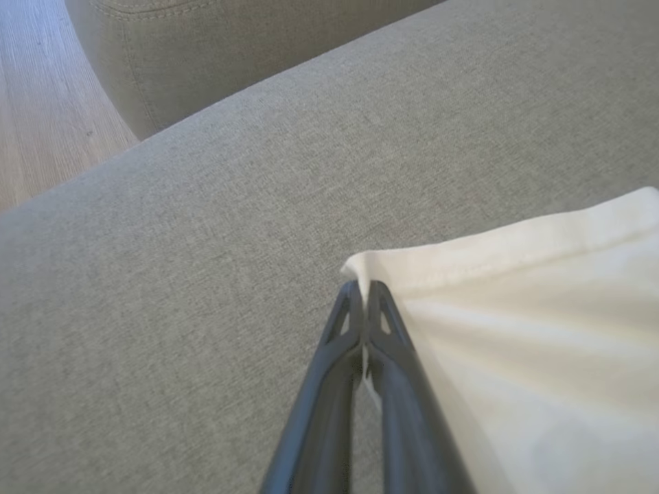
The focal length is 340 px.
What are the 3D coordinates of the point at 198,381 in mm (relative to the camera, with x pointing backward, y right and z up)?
(-113, -43, -45)

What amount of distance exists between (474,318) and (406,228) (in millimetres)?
39

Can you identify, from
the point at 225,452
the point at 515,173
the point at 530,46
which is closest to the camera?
the point at 225,452

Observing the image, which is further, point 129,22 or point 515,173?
point 129,22

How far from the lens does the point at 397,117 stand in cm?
14.3

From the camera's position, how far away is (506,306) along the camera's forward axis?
10.4cm

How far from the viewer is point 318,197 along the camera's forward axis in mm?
133

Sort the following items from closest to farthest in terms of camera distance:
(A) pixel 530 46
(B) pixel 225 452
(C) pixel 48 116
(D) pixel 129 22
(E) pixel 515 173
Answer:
(B) pixel 225 452, (E) pixel 515 173, (A) pixel 530 46, (D) pixel 129 22, (C) pixel 48 116

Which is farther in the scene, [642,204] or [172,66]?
[172,66]

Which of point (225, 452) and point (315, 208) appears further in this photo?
point (315, 208)

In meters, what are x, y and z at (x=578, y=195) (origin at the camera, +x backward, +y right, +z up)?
(-0.117, 0.093, 0.020)

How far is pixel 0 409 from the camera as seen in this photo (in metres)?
0.121

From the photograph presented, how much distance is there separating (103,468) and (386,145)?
0.151 metres

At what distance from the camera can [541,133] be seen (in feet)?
0.425

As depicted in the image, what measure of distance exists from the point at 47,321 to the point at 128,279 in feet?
0.112

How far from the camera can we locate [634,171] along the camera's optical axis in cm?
11.8

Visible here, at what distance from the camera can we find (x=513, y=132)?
132mm

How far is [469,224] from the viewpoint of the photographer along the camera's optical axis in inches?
4.67

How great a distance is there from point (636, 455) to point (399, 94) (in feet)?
0.506

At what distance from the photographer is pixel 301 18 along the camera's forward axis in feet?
0.915

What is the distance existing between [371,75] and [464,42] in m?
0.048

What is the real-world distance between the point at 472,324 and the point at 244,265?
3.23 inches

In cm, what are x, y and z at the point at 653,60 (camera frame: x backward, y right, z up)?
(-13.7, 14.8, 8.7)
